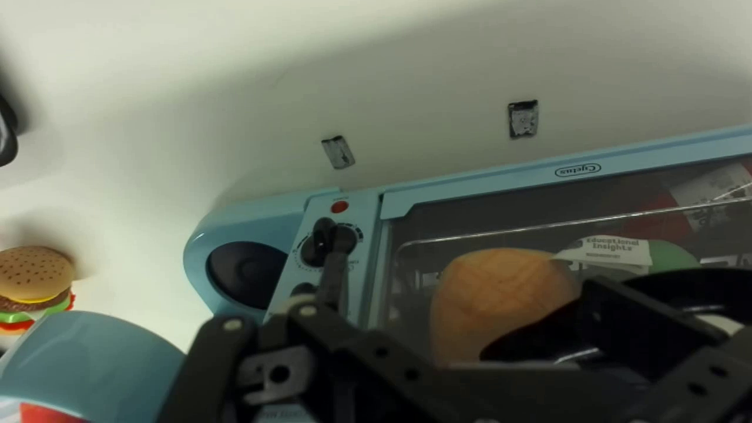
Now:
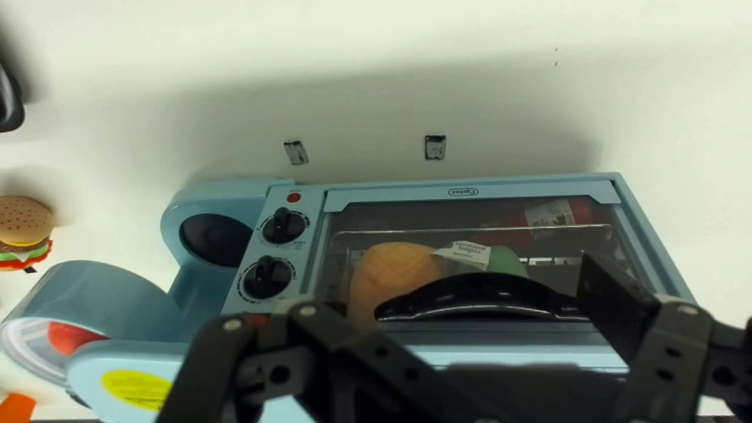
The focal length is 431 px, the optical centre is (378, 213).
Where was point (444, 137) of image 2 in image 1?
[535, 102]
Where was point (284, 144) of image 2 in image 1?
[322, 143]
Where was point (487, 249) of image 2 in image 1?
[643, 243]
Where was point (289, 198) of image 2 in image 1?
[333, 209]
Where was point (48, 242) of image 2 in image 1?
[69, 297]
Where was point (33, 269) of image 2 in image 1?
hidden
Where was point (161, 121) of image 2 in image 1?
[172, 132]
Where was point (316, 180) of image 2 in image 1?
[368, 184]
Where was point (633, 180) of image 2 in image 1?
out of view
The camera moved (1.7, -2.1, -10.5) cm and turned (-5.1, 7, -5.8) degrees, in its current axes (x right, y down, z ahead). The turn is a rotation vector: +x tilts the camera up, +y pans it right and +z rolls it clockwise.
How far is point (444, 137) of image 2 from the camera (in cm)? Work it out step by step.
In image 1: (535, 102)
Lens distortion: small
Without the rotation = (535, 102) rotated by (5.1, -7, 5.8) degrees = (493, 79)
Disparity in y = 79 − 137 = -58 px
Pixels from centre = 79 − 213 = -134 px
Depth = (focal length × move down − pixels from centre × move ahead) ÷ disparity = (431 × (-2.1) − (-134) × (-10.5)) ÷ (-58) = (-905.1 − 1407) ÷ (-58) = -2312.1 ÷ (-58) = 39.9 cm
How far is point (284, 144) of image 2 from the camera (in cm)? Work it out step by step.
In image 1: (322, 143)
Lens distortion: small
Without the rotation = (322, 143) rotated by (5.1, -7, 5.8) degrees = (275, 93)
Disparity in y = 93 − 144 = -51 px
Pixels from centre = 93 − 213 = -120 px
Depth = (focal length × move down − pixels from centre × move ahead) ÷ disparity = (431 × (-2.1) − (-120) × (-10.5)) ÷ (-51) = (-905.1 − 1260) ÷ (-51) = -2165.1 ÷ (-51) = 42.5 cm
